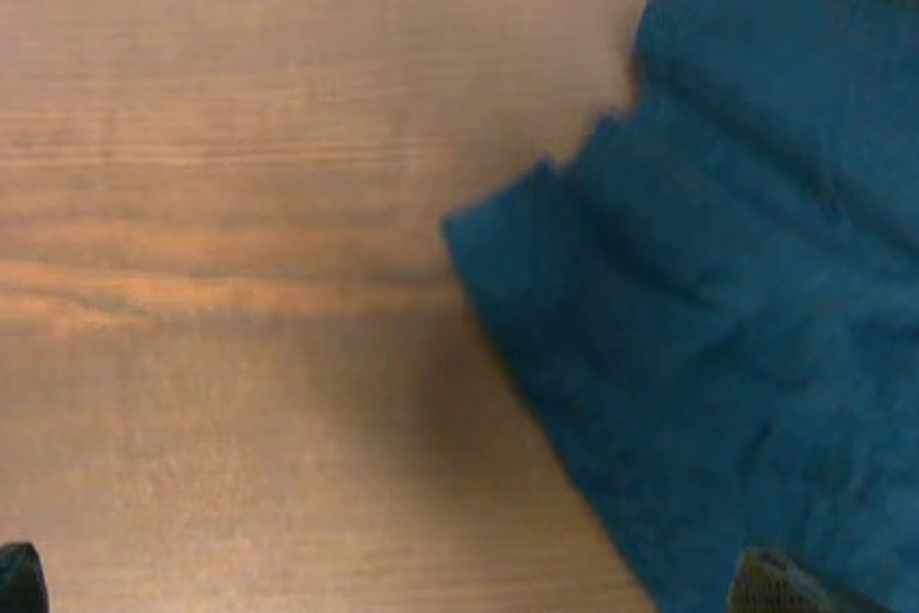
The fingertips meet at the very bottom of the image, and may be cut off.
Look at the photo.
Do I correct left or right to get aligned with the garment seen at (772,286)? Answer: right
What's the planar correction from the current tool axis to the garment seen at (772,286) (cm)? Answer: 16.1 right, 2.6 down
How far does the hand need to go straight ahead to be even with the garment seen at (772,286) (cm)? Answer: 20.3
